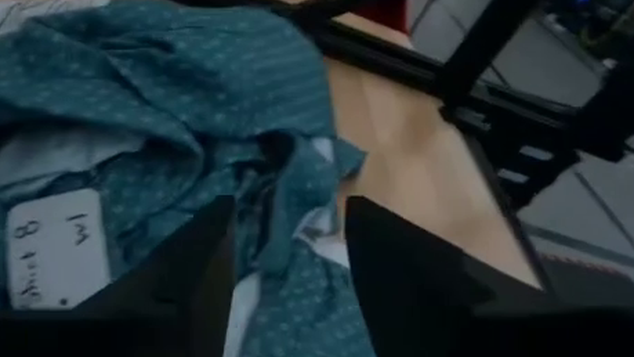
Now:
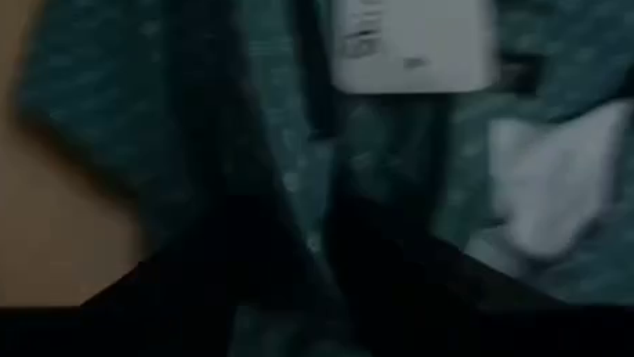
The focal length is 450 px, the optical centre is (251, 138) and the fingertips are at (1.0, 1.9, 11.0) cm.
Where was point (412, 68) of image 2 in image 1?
[63, 304]
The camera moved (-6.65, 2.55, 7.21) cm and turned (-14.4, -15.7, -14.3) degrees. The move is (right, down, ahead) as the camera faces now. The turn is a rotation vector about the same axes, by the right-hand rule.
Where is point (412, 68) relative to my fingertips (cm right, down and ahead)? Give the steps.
Match in image 1: (63, 304)
Lens distortion: small
Without the rotation = (63, 304) rotated by (14.4, 15.7, 14.3) degrees = (183, 147)
Parallax in x = 183 - 412 = -229 px
Pixels from centre = 183 - 251 = -68 px
Depth = (focal length · move right - pixels from centre · move ahead) / parallax = (450 · (-6.65) - (-68) · 7.21) / (-229) = (-2992.5 - (-490.28)) / (-229) = -2502.22 / (-229) = 10.9 cm
Right of the camera = (x - centre x) · depth / focal length = (412 - 251) · 10.9 / 450 = 3.9 cm
Down from the camera = (y - centre y) · depth / focal length = (68 - 138) · 10.9 / 450 = -1.7 cm
Offset = (right, down, depth) - fingertips = (3.9, -1.7, 10.9) - (1.0, 1.9, 11.0) = (2.9, -3.6, -0.1) cm
If I closed now, would that point be between the fingertips? no
